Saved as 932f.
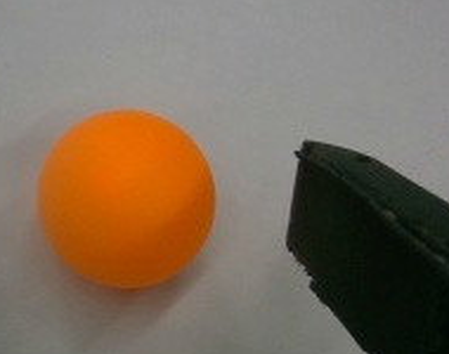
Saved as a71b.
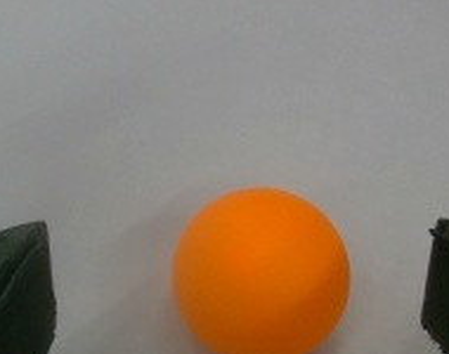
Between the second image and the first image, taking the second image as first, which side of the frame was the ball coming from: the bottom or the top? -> the bottom
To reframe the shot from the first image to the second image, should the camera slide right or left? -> left
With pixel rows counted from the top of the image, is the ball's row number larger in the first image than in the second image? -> no
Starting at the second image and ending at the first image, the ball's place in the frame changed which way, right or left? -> left
